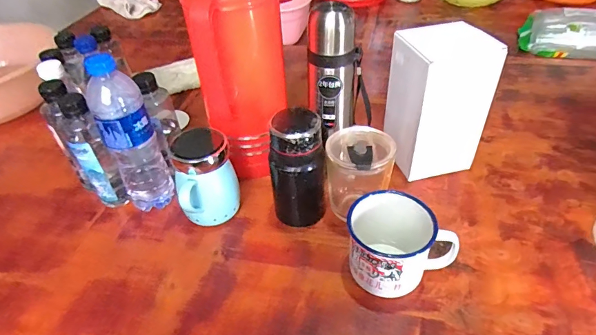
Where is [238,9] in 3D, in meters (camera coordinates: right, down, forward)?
(-0.073, -0.193, 0.481)

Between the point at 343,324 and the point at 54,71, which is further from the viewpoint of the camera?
the point at 54,71

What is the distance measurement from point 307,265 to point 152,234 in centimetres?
23.1

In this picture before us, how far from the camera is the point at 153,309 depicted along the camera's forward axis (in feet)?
1.54

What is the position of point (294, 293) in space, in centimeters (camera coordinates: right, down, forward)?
(-0.5, 15.2, 47.3)

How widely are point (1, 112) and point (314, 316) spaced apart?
76.3cm

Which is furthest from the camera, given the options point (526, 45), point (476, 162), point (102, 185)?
point (526, 45)

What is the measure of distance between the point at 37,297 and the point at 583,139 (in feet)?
2.76

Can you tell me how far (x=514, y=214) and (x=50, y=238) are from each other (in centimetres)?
66.7

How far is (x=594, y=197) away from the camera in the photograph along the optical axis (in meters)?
0.56

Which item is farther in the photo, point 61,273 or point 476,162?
point 476,162

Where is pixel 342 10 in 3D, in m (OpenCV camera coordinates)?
(0.055, -0.196, 0.490)

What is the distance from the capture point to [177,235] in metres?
0.56

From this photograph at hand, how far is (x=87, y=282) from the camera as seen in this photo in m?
0.51

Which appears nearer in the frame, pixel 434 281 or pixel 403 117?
pixel 434 281

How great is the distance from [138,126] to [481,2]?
107.6 centimetres

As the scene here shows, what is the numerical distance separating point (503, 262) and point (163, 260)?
0.44m

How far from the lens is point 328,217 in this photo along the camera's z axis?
1.849ft

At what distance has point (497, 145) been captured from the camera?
0.65 m

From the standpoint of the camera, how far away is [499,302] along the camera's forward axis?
1.477 ft

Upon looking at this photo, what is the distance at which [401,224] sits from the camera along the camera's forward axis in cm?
48.3

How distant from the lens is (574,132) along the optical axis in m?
0.67

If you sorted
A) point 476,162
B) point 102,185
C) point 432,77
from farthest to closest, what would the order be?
point 476,162 > point 102,185 > point 432,77
